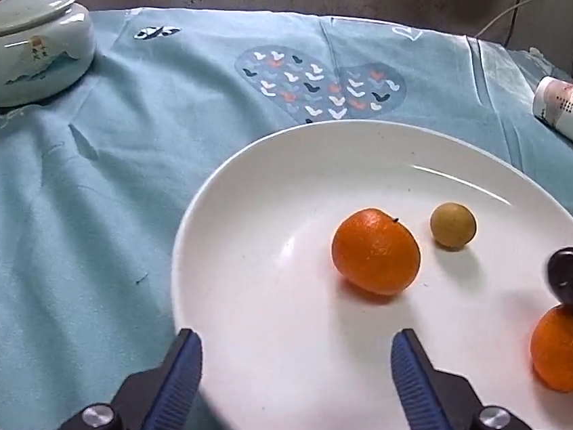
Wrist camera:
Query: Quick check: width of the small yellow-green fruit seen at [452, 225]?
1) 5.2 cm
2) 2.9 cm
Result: 2
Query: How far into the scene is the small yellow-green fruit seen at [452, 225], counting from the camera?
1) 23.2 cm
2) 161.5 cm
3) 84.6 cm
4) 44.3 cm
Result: 1
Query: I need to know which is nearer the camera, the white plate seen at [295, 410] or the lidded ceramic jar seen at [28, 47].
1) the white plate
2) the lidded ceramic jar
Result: 1
